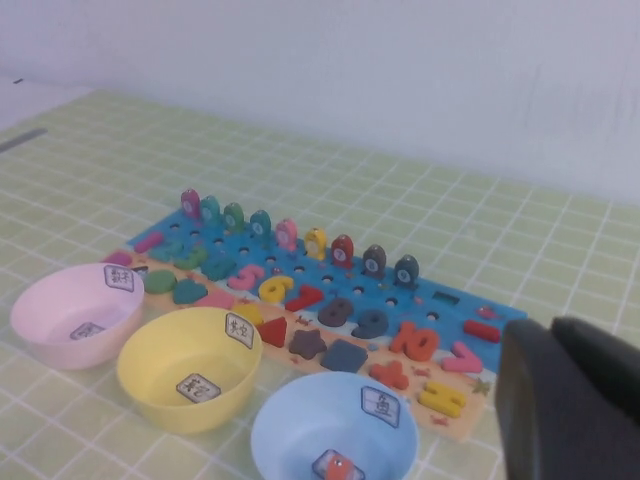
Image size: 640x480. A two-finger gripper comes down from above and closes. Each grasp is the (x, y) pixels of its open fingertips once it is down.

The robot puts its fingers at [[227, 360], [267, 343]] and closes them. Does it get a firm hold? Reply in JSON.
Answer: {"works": true}

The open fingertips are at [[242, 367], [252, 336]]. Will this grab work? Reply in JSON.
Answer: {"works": false, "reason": "slips"}

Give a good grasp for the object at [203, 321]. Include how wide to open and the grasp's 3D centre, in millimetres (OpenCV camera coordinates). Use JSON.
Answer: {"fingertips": [[110, 399], [154, 388]], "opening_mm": 37, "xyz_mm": [-153, 126, 520]}

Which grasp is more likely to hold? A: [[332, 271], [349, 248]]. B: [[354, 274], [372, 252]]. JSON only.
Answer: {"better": "A", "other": "slips"}

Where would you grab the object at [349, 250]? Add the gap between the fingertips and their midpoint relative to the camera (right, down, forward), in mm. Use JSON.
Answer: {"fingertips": [[331, 272], [357, 249]], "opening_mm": 53, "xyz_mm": [37, 16, 679]}

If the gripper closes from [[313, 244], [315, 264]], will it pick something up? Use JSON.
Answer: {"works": true}

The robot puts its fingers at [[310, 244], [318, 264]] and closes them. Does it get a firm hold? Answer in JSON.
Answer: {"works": true}

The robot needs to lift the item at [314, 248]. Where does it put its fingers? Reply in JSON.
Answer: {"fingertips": [[303, 259], [329, 245]]}

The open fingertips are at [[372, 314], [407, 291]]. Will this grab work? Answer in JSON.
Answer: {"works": false, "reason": "misses"}

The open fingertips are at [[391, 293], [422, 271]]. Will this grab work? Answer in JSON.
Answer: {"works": true}

